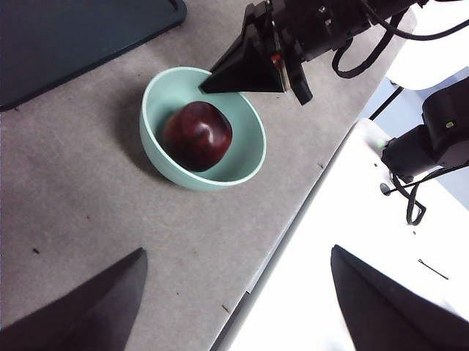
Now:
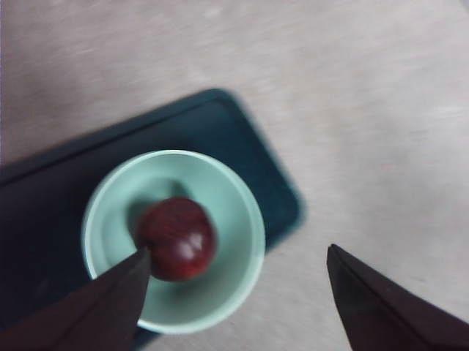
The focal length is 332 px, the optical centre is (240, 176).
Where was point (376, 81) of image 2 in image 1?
out of view
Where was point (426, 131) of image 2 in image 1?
out of view
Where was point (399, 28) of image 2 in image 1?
out of view
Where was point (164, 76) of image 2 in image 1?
out of view
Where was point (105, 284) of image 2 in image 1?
on the gripper
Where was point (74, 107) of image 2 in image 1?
out of view
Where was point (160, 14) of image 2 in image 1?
out of view
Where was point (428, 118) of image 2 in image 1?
out of view
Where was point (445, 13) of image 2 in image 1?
out of view
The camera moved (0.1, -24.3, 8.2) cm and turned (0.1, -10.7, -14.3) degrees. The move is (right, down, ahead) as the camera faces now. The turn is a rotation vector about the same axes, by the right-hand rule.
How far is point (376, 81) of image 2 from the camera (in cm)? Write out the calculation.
Same point in image 1: out of view, so can't triangulate
Depth by eye ≈ 44.7 cm
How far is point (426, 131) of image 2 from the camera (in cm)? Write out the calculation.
Same point in image 1: out of view, so can't triangulate
Depth by eye ≈ 45.8 cm
